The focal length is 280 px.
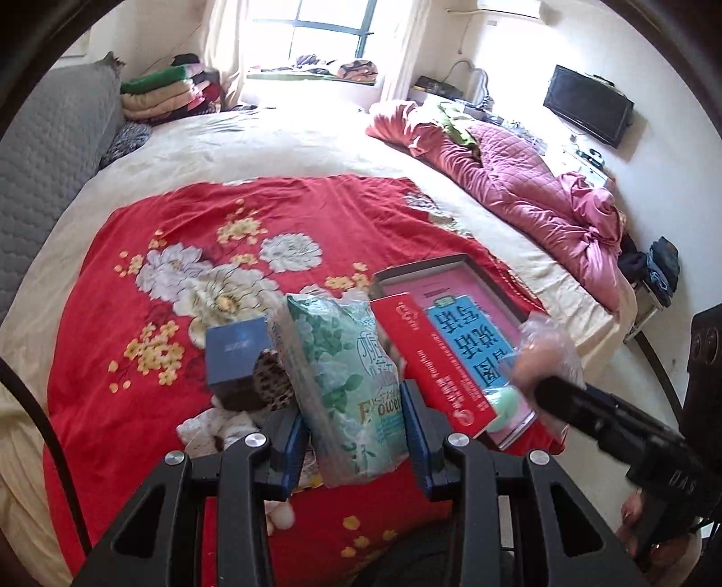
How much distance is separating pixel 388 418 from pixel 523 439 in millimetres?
333

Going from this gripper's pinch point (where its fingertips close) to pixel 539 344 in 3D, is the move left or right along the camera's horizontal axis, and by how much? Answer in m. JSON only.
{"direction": "right", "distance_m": 0.092}

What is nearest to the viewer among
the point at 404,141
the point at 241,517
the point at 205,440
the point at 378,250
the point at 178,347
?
the point at 241,517

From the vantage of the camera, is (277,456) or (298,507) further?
(298,507)

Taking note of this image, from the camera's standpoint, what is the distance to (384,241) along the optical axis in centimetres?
52.1

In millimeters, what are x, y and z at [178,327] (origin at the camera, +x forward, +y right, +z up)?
(321, -245, -15)

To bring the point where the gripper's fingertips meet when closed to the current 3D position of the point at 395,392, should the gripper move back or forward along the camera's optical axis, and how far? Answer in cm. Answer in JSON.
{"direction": "back", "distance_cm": 2.6}

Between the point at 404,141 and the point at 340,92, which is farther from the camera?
the point at 340,92

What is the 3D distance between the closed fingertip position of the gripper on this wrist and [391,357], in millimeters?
141

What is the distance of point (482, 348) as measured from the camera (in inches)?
15.55

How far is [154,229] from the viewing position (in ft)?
1.40

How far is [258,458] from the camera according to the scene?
2.84 inches

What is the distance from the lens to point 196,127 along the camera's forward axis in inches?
37.44

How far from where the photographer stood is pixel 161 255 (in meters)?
0.40

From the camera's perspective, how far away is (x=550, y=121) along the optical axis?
59.73 inches

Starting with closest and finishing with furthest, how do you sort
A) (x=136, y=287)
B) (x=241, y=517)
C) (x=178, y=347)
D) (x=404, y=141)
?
(x=241, y=517), (x=178, y=347), (x=136, y=287), (x=404, y=141)

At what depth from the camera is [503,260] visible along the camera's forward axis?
1.926 feet

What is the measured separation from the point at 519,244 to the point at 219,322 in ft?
2.46

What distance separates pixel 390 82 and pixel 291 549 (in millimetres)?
3338

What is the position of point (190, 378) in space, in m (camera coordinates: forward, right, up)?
(0.286, -0.203, -0.075)

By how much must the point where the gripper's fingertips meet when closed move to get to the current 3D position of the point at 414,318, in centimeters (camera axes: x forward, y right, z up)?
(17.0, 6.2, 3.2)

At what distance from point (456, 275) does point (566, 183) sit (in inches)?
33.03

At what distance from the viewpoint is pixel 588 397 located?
0.299 feet

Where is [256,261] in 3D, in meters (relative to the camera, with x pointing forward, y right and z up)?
(0.434, -0.169, 0.091)

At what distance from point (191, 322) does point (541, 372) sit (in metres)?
0.39

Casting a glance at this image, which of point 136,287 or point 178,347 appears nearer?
point 178,347

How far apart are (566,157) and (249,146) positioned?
2.08 metres
